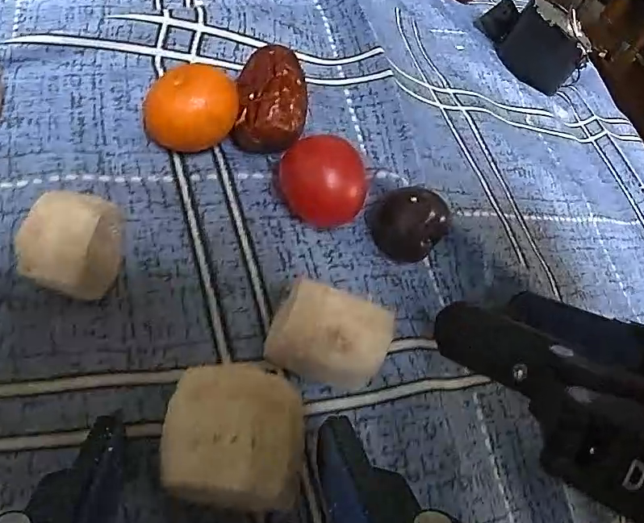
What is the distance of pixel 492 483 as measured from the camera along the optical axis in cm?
15.2

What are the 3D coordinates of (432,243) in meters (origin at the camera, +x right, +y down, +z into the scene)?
(0.041, -0.007, 0.178)

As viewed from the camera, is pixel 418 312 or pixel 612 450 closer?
pixel 612 450

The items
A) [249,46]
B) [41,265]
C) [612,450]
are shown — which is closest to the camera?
[612,450]

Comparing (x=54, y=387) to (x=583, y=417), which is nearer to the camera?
(x=583, y=417)

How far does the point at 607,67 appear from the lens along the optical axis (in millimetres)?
2668

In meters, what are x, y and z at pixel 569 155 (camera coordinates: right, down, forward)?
(0.168, -0.071, 0.299)

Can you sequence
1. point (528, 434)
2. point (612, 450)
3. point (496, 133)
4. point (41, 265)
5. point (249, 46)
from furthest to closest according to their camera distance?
1. point (496, 133)
2. point (249, 46)
3. point (528, 434)
4. point (41, 265)
5. point (612, 450)

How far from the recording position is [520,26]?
0.313m

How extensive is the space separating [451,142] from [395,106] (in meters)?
0.041

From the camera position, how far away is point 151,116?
15.6cm

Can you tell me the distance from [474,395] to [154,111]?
0.483 feet

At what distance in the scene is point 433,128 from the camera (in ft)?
0.791

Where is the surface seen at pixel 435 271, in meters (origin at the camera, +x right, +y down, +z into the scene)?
(0.044, 0.004, 0.190)

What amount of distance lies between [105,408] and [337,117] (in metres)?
0.157

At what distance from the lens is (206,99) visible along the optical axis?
0.154 m

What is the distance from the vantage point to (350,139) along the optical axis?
0.211 metres

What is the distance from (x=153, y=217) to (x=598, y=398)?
5.33 inches

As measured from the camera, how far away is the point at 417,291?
0.180 meters

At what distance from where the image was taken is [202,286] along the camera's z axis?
0.481 ft

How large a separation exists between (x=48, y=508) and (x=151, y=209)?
0.102 meters

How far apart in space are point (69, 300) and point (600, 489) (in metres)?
0.141

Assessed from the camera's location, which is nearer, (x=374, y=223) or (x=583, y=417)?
(x=583, y=417)
